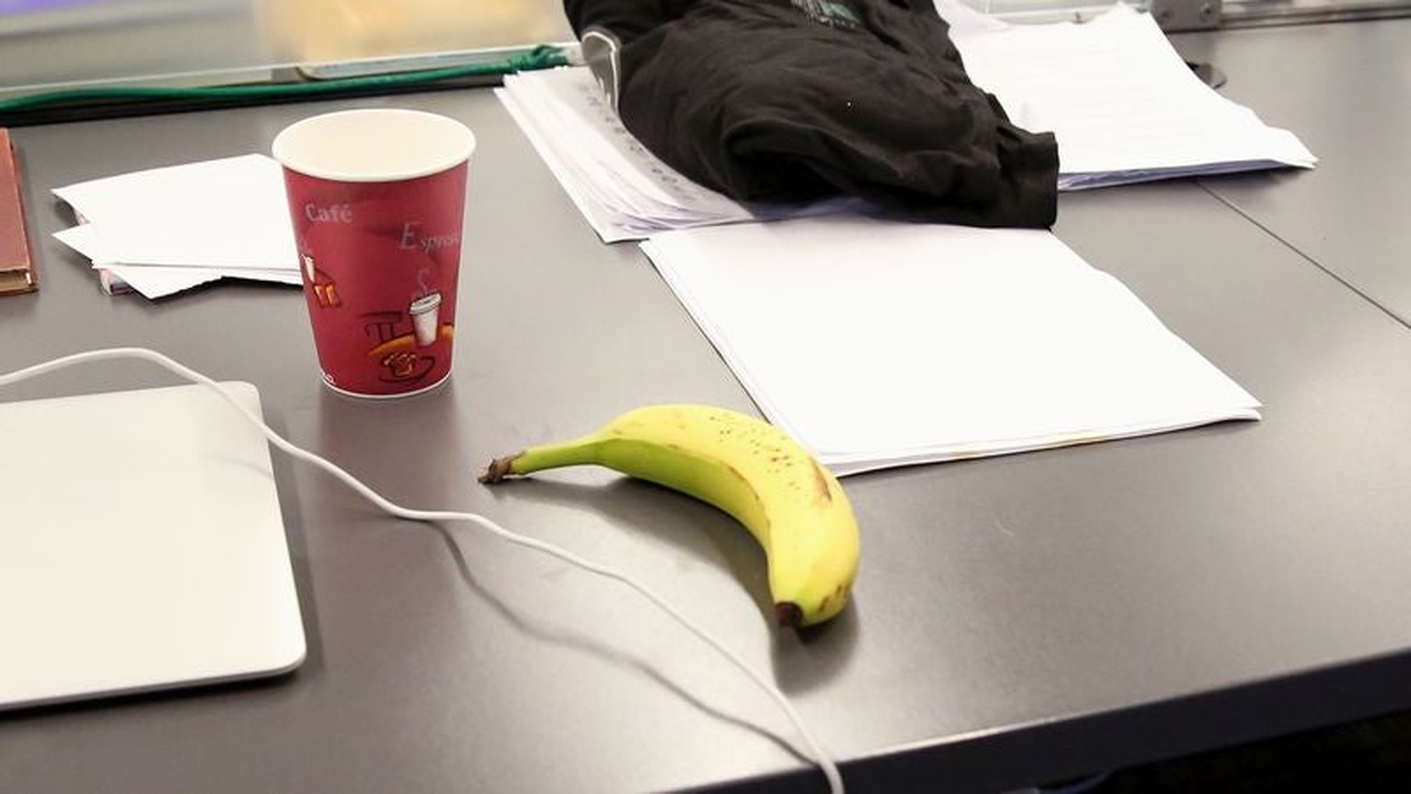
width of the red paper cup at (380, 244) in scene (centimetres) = 6.5
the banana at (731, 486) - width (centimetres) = 3.7
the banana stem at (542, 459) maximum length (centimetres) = 4.8
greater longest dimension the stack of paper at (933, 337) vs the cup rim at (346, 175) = stack of paper
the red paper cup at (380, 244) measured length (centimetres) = 11.7
